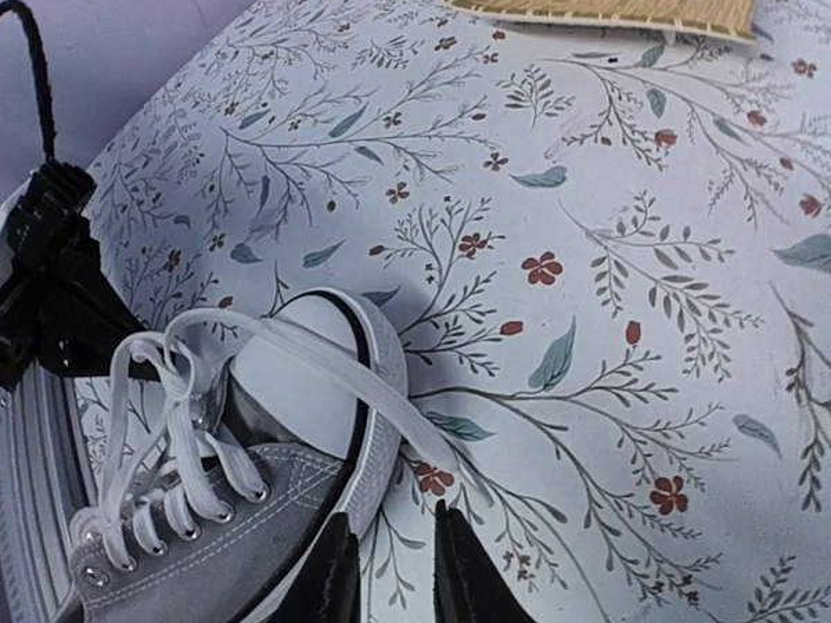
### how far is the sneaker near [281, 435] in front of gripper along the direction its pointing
Approximately 2.3 inches.

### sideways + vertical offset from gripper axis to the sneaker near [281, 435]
1.5 inches to the left, then 1.1 inches down.

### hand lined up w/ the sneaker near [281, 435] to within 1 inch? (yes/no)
No.

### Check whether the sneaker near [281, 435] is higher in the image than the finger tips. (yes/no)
Yes.

